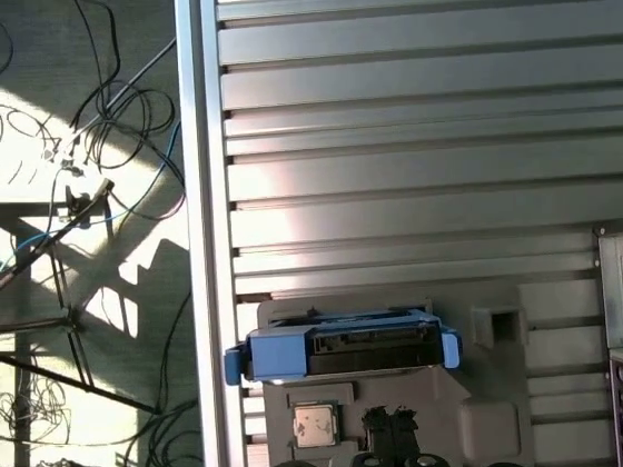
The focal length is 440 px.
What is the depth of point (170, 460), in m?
1.186
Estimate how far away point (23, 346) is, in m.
1.190
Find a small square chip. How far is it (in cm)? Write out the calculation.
Pixel: (314, 425)
Endpoints: (293, 426), (337, 425)
Span in the image = sqrt((337 - 293)**2 + (426 - 425)**2) = 44 px
Actual span ~ 3.5 cm
Distance from the camera = focal length * actual span / span in the image = 440 * 3.5 / 44 = 35.0 cm
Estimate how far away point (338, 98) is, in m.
0.374
